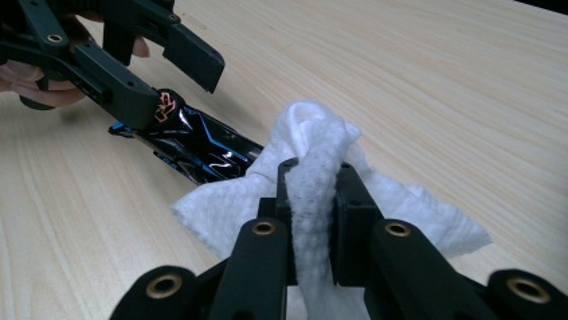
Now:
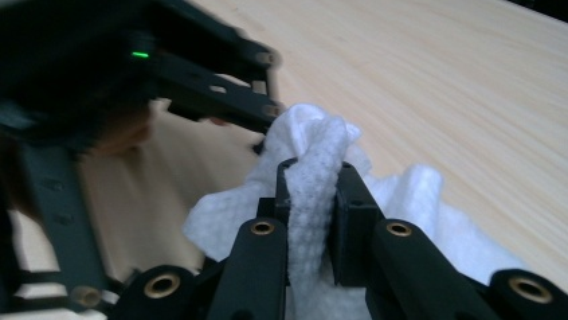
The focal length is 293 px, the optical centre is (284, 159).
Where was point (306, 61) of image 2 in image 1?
[239, 50]
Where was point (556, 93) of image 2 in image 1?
[448, 51]
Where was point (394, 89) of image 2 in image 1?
[309, 64]
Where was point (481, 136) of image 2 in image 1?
[375, 92]
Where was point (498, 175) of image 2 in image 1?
[382, 120]
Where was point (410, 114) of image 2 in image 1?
[319, 83]
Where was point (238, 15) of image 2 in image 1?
[185, 19]
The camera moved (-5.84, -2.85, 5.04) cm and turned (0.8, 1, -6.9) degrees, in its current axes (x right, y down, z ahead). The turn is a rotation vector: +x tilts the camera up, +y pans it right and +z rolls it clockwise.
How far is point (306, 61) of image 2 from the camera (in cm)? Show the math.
Match in image 1: (239, 50)
Lens distortion: small
With the camera's turn undone = (239, 50) rotated by (-0.8, -1, 6.9) degrees = (247, 49)
Parallax in x = 247 - 306 = -59 px
Pixels from centre = 247 - 284 = -37 px
Depth = (focal length × move right - pixels from centre × move ahead) / parallax = (293 × (-5.84) - (-37) × 5.04) / (-59) = (-1711.12 - (-186.48)) / (-59) = -1524.64 / (-59) = 25.8 cm
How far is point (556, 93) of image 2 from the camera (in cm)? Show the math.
Match in image 1: (448, 51)
Lens distortion: small
With the camera's turn undone = (448, 51) rotated by (-0.8, -1, 6.9) degrees = (452, 76)
Parallax in x = 452 - 556 = -104 px
Pixels from centre = 452 - 284 = 168 px
Depth = (focal length × move right - pixels from centre × move ahead) / parallax = (293 × (-5.84) - 168 × 5.04) / (-104) = (-1711.12 - 846.72) / (-104) = -2557.84 / (-104) = 24.6 cm
